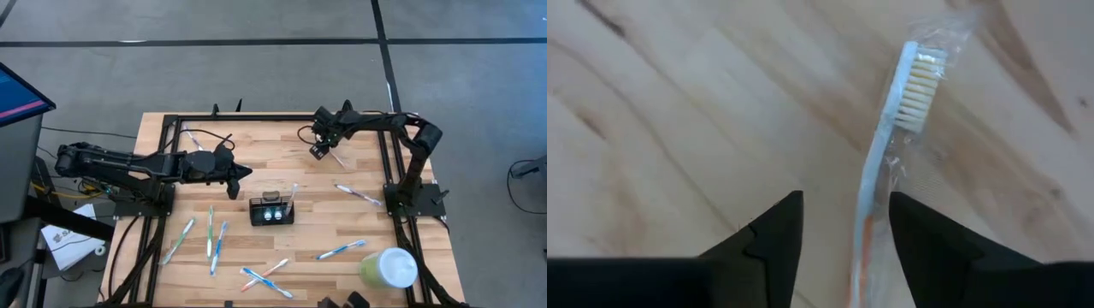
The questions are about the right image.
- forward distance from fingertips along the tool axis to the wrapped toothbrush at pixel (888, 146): 1 centimetre
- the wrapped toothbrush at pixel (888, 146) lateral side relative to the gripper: Right
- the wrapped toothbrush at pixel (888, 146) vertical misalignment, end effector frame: Up: 2 centimetres
